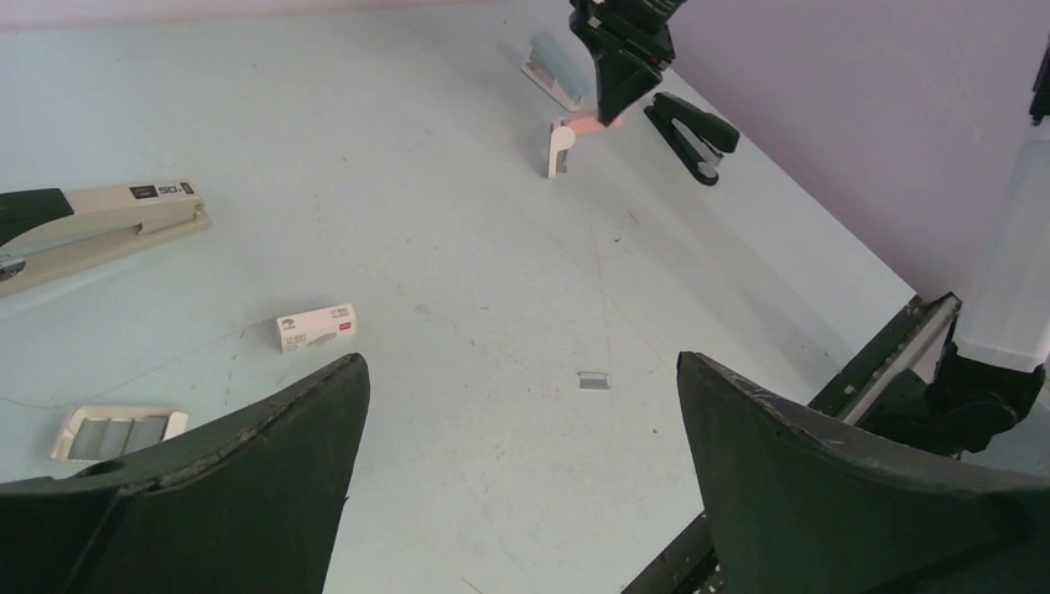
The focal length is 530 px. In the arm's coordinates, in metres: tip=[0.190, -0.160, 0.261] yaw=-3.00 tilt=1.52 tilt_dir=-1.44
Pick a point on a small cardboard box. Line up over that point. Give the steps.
Small cardboard box: at (307, 328)
Where the gripper would land: (411, 548)
Offset right in the image ≈ -0.096 m
Offset up in the image ≈ 0.136 m
Image right, in the arm's axes = (cos(yaw), sin(yaw)) = (cos(-3.00), sin(-3.00)) = (-0.990, -0.141)
Image up, in the arm's axes = (-sin(yaw), cos(yaw)) = (0.141, -0.990)
Move = offset right × image right + offset up × image up = -0.096 × (-0.990, -0.141) + 0.136 × (0.141, -0.990) = (0.114, -0.121) m
Goal = tip + move = (0.190, -0.160) + (0.114, -0.121) = (0.304, -0.281) m
Distance to move = √(0.114² + (-0.121)²) = 0.166 m
Lined up before the move (within 0.02 m)? 0.166 ≥ 0.02, so no
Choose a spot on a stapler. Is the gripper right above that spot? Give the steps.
Stapler: at (86, 228)
Where the gripper would land: (411, 548)
Offset right in the image ≈ -0.253 m
Offset up in the image ≈ 0.182 m
Image right, in the arm's axes = (cos(yaw), sin(yaw)) = (cos(-3.00), sin(-3.00)) = (-0.990, -0.141)
Image up, in the arm's axes = (-sin(yaw), cos(yaw)) = (0.141, -0.990)
Move = offset right × image right + offset up × image up = -0.253 × (-0.990, -0.141) + 0.182 × (0.141, -0.990) = (0.276, -0.145) m
Goal = tip + move = (0.190, -0.160) + (0.276, -0.145) = (0.466, -0.305) m
Distance to move = √(0.276² + (-0.145)²) = 0.312 m
Lined up (within 0.02 m)? 0.312 ≥ 0.02, so no
